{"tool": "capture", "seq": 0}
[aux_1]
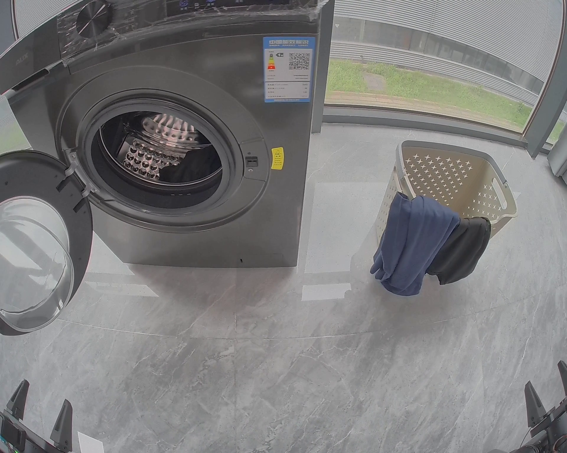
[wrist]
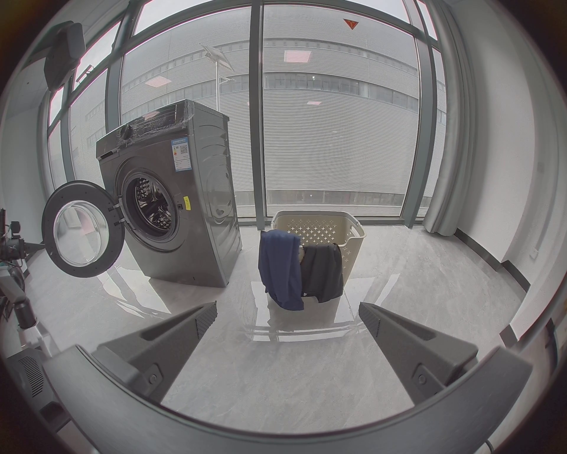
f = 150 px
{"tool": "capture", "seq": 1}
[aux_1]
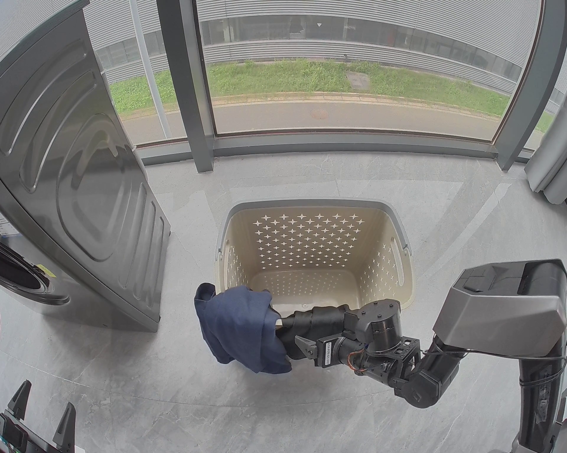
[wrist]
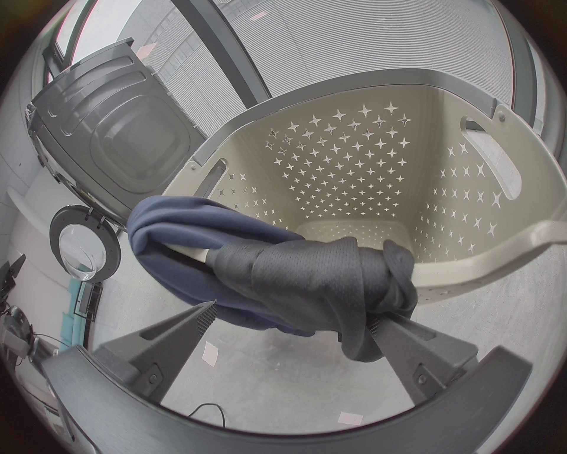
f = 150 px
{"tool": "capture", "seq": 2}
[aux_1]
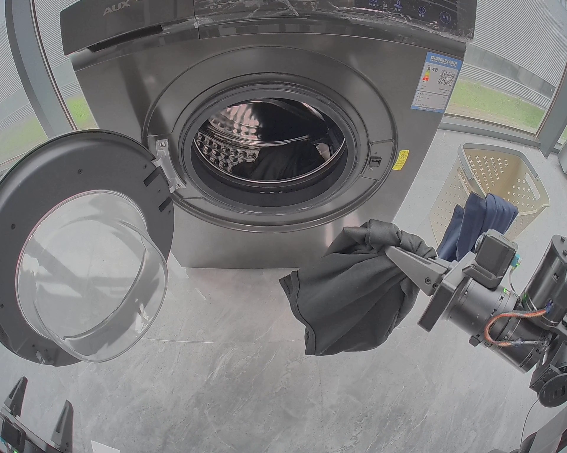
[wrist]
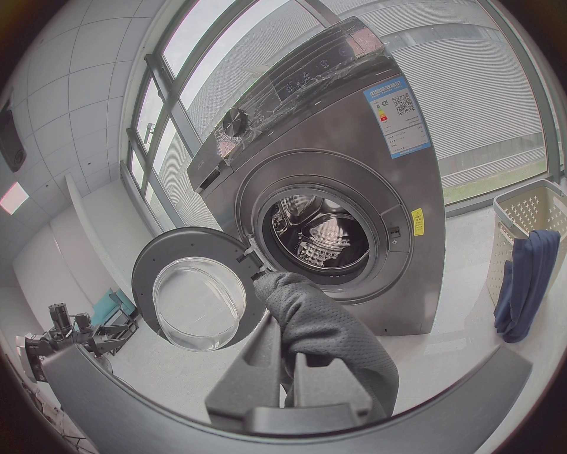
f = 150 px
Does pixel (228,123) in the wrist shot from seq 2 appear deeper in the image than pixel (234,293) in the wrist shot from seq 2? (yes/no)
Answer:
no
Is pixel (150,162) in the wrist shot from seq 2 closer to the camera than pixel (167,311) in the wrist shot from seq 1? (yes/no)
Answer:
no
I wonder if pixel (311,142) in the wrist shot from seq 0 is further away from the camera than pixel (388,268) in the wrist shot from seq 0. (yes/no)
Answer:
yes
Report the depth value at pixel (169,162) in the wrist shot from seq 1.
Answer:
approx. 38.0 cm
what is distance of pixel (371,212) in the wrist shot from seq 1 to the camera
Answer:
approx. 36.5 cm
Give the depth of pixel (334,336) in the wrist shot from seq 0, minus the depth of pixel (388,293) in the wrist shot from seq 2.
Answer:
19.9 cm
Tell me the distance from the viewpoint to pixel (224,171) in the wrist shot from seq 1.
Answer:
approx. 25.9 cm
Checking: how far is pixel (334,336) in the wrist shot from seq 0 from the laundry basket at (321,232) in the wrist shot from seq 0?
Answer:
approx. 50.6 cm
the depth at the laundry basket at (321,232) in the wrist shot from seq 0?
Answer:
approx. 80.6 cm
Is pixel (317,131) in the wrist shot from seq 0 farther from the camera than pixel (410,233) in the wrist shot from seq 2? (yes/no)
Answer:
yes
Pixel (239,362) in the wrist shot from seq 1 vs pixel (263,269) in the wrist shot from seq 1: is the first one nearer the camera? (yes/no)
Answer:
no
